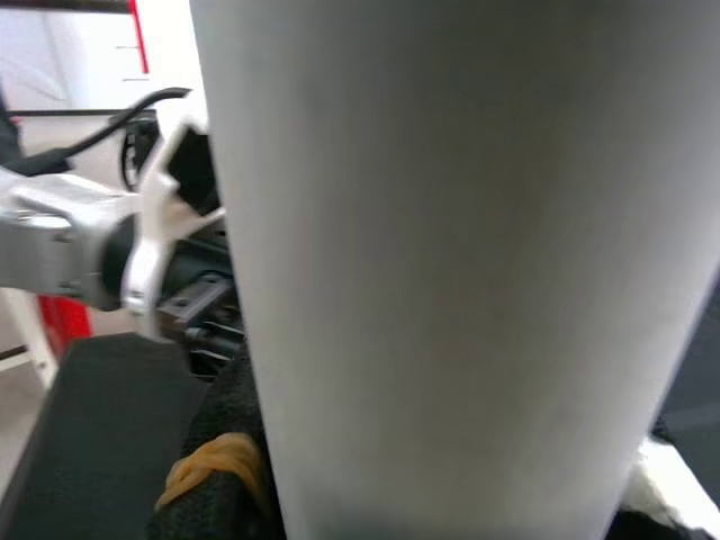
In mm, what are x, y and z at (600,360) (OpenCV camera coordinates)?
(28, 11, 52)

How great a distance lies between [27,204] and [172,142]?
0.095m

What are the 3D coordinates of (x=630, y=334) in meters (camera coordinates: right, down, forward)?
(0.032, 0.008, 0.053)

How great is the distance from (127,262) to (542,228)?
0.625ft

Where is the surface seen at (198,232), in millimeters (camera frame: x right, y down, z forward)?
(-66, -13, 186)

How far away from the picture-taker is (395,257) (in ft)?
0.154

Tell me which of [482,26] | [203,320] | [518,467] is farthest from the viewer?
[203,320]

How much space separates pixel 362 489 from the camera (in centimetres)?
6.2

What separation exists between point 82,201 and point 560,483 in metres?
0.212

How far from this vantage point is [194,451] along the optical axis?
67 mm

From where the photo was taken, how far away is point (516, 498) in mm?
62

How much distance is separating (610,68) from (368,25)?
0.022 metres

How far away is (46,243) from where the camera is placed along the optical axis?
0.200m

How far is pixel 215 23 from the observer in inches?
2.02

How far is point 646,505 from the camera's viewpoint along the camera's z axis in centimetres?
6.6

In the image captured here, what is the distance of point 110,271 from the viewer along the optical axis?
199 mm

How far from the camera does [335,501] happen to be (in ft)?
0.203

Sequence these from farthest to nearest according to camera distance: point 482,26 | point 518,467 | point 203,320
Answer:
point 203,320 → point 518,467 → point 482,26

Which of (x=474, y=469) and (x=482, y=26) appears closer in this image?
(x=482, y=26)

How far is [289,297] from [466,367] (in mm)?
23

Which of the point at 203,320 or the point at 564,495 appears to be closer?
the point at 564,495

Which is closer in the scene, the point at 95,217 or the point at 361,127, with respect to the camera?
the point at 361,127
